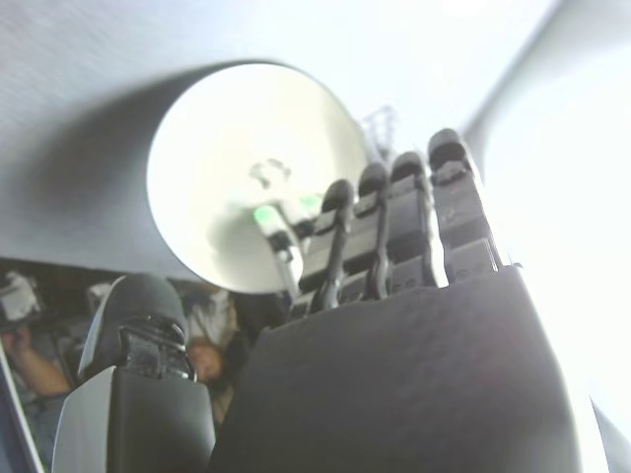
What's the depth of the point at (x=186, y=34) in this frame in mm?

184

How far from the camera would you say the point at (x=62, y=170) is in mm?

225

Need to know if the point at (x=89, y=49) is further from the camera than the point at (x=32, y=157).

nope

